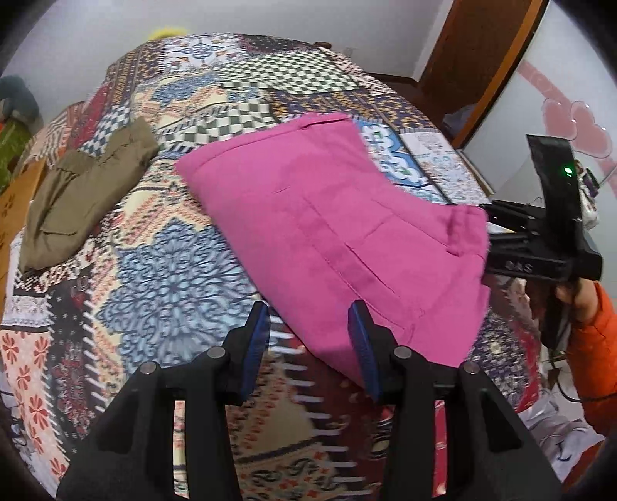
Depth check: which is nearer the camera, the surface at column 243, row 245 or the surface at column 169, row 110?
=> Between the surface at column 243, row 245 and the surface at column 169, row 110, the one more in the foreground is the surface at column 243, row 245.
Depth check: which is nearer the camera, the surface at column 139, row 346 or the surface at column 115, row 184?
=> Between the surface at column 139, row 346 and the surface at column 115, row 184, the one more in the foreground is the surface at column 139, row 346.
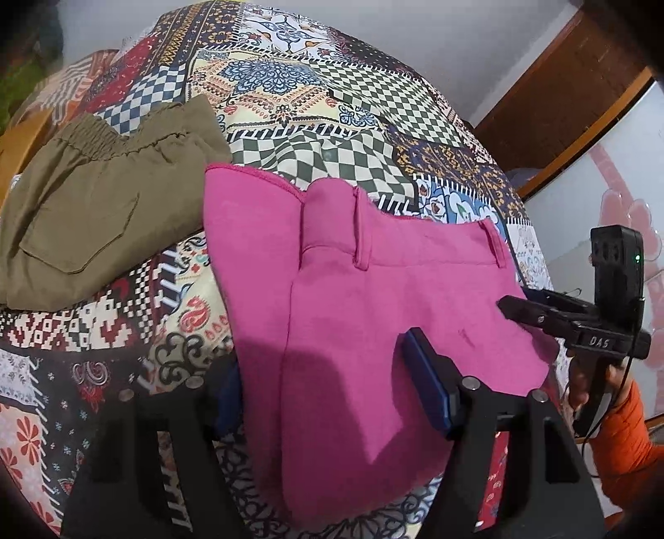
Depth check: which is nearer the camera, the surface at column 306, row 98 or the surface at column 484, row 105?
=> Between the surface at column 306, row 98 and the surface at column 484, row 105, the one more in the foreground is the surface at column 306, row 98.
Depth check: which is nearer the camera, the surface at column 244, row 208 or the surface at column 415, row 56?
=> Between the surface at column 244, row 208 and the surface at column 415, row 56, the one more in the foreground is the surface at column 244, row 208.
